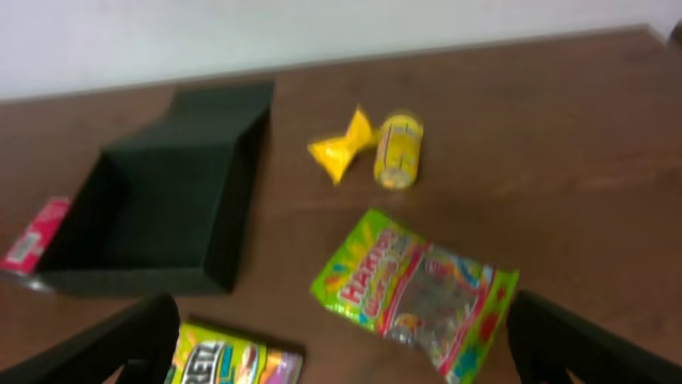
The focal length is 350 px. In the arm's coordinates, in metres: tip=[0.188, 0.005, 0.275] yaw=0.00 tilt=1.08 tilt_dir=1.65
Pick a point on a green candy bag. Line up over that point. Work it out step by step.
Green candy bag: pixel (424, 297)
Where the gripper would land: below the image
Gap right in the image ≈ 0.052 m
Gap up in the image ≈ 0.094 m
Image right, in the arm's axes = (cos(yaw), sin(yaw)) = (cos(0.00), sin(0.00)) = (1.000, 0.000)
Image up, in the arm's axes = (-sin(yaw), cos(yaw)) = (0.000, 1.000)
Move = gap right × image right + gap up × image up = 0.052 × (1.000, 0.000) + 0.094 × (0.000, 1.000) = (0.052, 0.094) m
New position = tip + move = (0.188, 0.005) + (0.052, 0.094) = (0.240, 0.099) m
Length of the move = √(0.052² + 0.094²) = 0.107 m
Lined up to begin with (within 0.02 m)? 0.107 ≥ 0.02, so no
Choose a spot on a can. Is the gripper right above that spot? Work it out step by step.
Can: pixel (401, 129)
Where the gripper would land: below the image
Gap right in the image ≈ 0.050 m
Gap up in the image ≈ 0.308 m
Image right, in the arm's axes = (cos(yaw), sin(yaw)) = (cos(0.00), sin(0.00)) = (1.000, 0.000)
Image up, in the arm's axes = (-sin(yaw), cos(yaw)) = (0.000, 1.000)
Move = gap right × image right + gap up × image up = 0.050 × (1.000, 0.000) + 0.308 × (0.000, 1.000) = (0.050, 0.308) m
New position = tip + move = (0.188, 0.005) + (0.050, 0.308) = (0.238, 0.313) m
Length of the move = √(0.050² + 0.308²) = 0.312 m
Lined up (within 0.02 m)? 0.312 ≥ 0.02, so no
